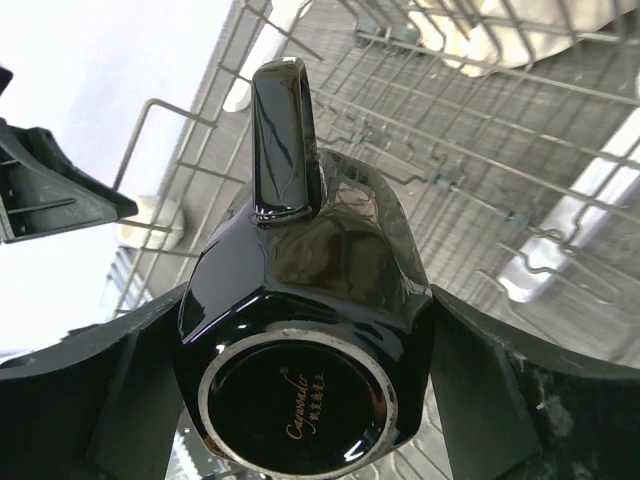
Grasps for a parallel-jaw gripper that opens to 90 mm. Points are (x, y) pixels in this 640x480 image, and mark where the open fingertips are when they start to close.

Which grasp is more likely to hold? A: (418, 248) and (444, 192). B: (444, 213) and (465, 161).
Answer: B

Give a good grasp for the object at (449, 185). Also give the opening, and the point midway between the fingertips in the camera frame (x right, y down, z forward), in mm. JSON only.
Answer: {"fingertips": [[446, 204], [463, 171]], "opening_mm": 33, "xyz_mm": [129, -52, 361]}

